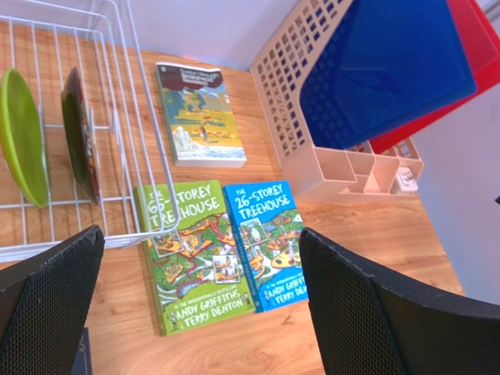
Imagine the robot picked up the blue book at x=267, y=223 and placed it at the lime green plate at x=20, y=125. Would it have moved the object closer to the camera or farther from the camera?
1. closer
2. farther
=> 1
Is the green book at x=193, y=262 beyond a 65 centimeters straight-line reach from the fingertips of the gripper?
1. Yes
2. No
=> 2
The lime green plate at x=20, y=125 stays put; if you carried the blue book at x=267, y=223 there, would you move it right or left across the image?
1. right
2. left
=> 2
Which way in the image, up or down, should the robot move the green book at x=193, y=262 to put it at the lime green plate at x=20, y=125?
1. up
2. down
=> 1
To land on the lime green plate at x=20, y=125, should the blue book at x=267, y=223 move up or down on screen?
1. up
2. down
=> 1
